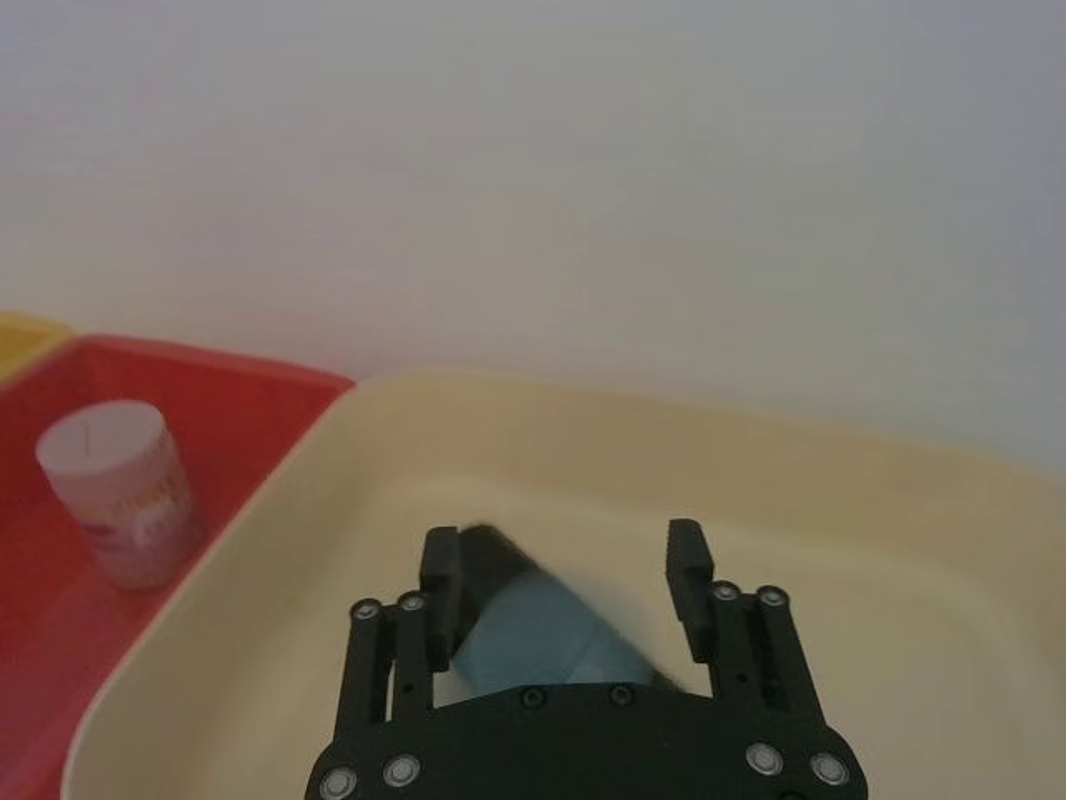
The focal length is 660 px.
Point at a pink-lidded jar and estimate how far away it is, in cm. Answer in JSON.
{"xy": [109, 459], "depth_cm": 27.7}
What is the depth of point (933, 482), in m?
0.318
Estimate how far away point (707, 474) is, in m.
0.343
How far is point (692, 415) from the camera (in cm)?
33.2
